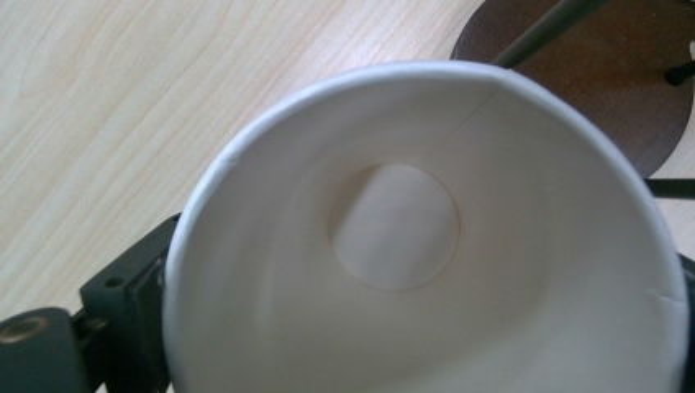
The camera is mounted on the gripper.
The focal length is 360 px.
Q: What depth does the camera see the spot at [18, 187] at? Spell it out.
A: Eighteen centimetres.
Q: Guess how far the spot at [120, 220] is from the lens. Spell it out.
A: Seventeen centimetres.
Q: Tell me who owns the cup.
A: I can't tell who owns the cup from a photo.
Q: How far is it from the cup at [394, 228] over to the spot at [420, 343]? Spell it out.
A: Seven centimetres.
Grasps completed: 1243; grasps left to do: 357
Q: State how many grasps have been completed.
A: 1243 grasps have been completed.
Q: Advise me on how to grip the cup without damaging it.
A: Hold it gently around the sides, using only light pressure so that the wall doesn't buckle.
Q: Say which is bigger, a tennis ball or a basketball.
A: A basketball
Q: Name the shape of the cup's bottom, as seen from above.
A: A circle
